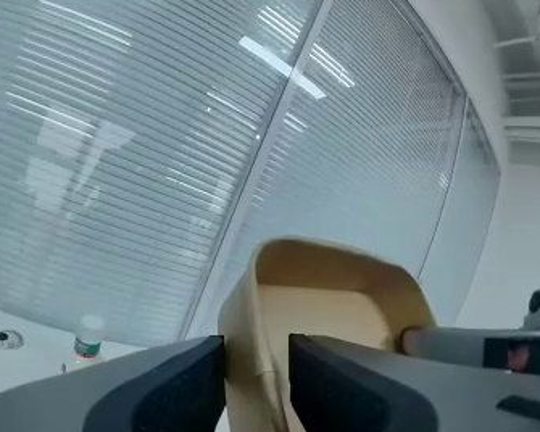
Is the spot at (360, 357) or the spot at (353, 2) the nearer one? spot at (360, 357)
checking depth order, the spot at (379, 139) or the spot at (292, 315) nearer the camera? spot at (292, 315)
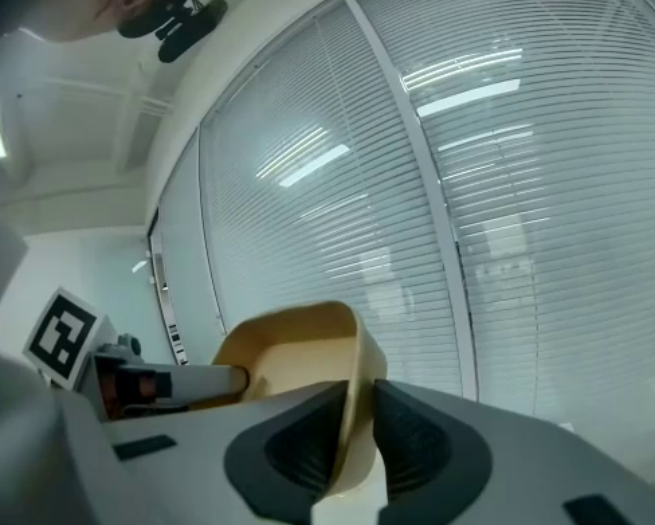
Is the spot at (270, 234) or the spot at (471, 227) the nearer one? spot at (471, 227)
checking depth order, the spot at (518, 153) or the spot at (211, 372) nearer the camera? spot at (211, 372)
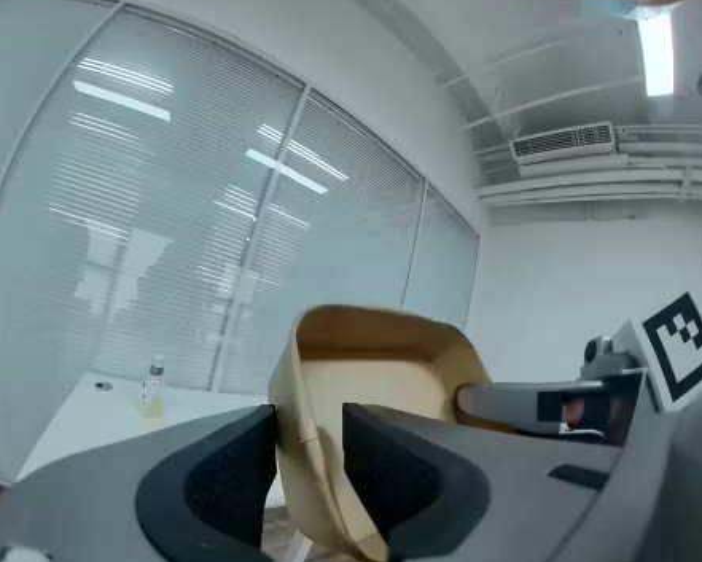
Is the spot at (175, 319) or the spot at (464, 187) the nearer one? spot at (175, 319)
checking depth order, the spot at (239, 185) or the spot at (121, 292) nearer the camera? spot at (121, 292)
